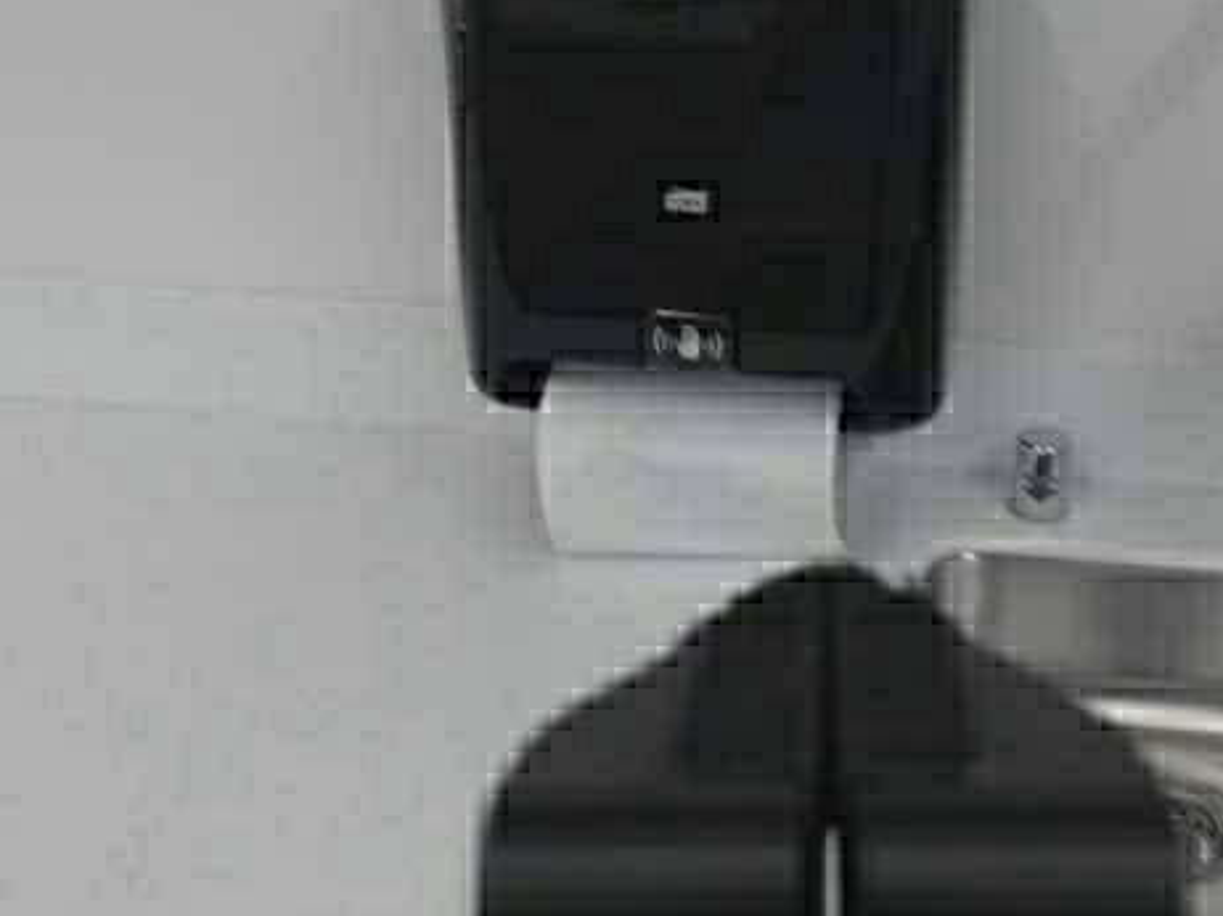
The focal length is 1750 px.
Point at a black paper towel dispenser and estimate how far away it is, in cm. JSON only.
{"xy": [708, 48], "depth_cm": 98.3}
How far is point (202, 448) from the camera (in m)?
1.264
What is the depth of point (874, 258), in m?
1.038
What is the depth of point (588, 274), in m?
1.045
